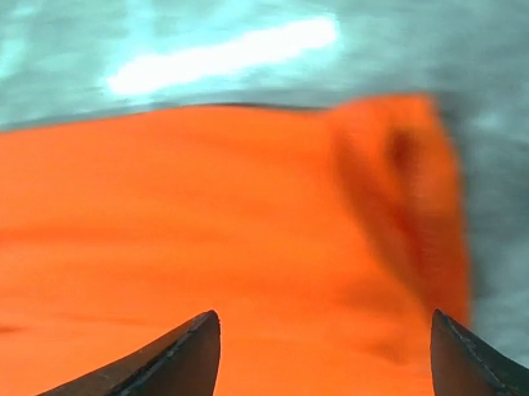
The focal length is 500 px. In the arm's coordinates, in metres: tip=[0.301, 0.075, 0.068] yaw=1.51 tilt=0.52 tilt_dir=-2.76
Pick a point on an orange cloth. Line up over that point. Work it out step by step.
Orange cloth: pixel (79, 238)
Spot straight below the gripper: (362, 253)
Gap right in the picture ≈ -0.136 m
Gap up in the picture ≈ -0.005 m (measured in the arm's xy plane; from this camera angle, the point appears above the landing spot)
Picture right, in the arm's axes = (cos(yaw), sin(yaw)) = (cos(1.51), sin(1.51)) = (0.061, 0.998)
Picture up, in the arm's axes = (-sin(yaw), cos(yaw)) = (-0.998, 0.061)
Move = gap right · picture right + gap up · picture up = -0.136 · (0.061, 0.998) + (-0.005) · (-0.998, 0.061) = (-0.003, -0.136) m
New position = tip + move = (0.301, 0.075) + (-0.003, -0.136) = (0.298, -0.061) m
Distance to move = √((-0.003)² + (-0.136)²) = 0.136 m
Lined up already (within 0.02 m)? 0.136 ≥ 0.02, so no
